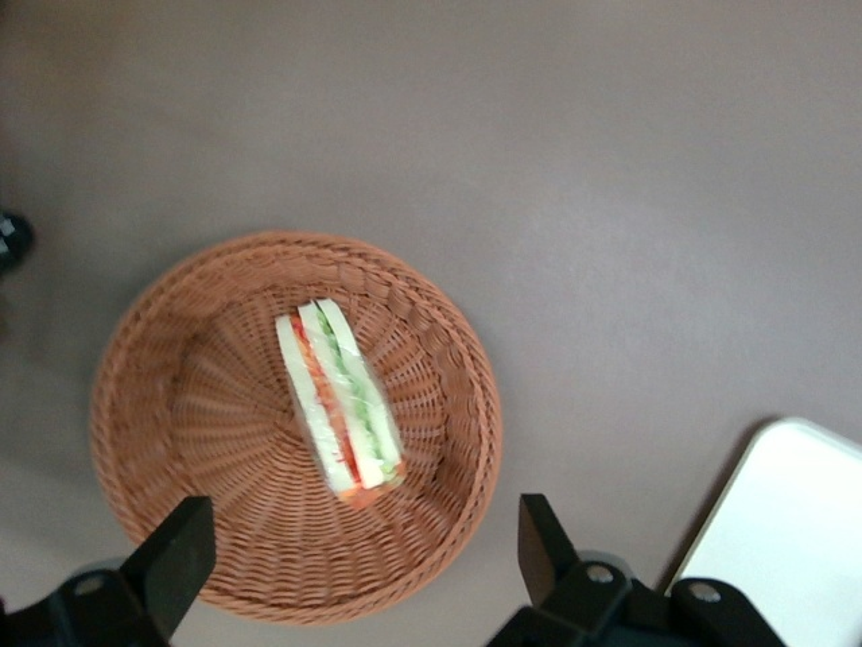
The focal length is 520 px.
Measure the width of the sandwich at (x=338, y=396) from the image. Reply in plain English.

Side to side, the width of the sandwich at (x=338, y=396) is about 5 centimetres.

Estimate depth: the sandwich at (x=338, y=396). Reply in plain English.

Along the camera's viewing axis, the sandwich at (x=338, y=396) is 33 centimetres out.

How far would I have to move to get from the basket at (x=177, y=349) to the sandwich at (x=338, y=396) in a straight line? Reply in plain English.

The actual distance between the basket at (x=177, y=349) and the sandwich at (x=338, y=396) is close to 15 centimetres.

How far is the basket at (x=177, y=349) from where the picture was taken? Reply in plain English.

The estimated depth of the basket at (x=177, y=349) from the camera is 40 centimetres.

